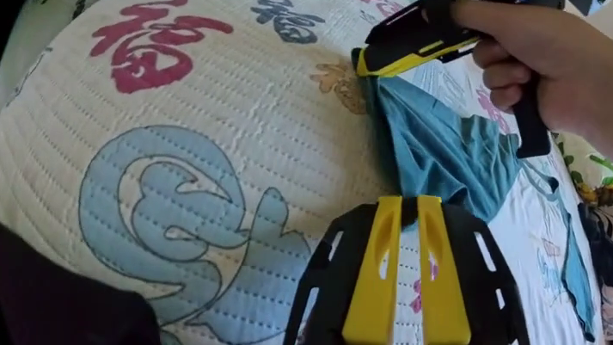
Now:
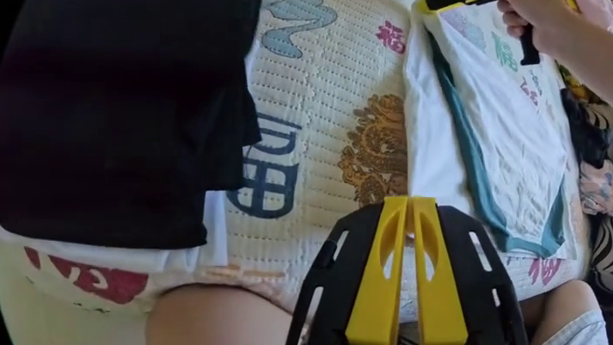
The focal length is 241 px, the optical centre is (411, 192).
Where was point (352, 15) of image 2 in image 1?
hidden
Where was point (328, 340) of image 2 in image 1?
on the gripper
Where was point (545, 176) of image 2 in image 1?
out of view
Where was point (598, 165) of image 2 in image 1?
out of view
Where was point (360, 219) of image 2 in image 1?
on the gripper
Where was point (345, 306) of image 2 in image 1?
on the gripper
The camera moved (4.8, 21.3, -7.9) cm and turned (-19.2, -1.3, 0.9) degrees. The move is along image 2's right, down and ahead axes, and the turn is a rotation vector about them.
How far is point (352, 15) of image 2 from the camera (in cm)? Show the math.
Same point in image 1: hidden, so can't triangulate
Depth by eye ≈ 23.7 cm
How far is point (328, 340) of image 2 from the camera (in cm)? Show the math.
Same point in image 1: it moves with the camera, so can't triangulate
Depth by eye ≈ 5.9 cm
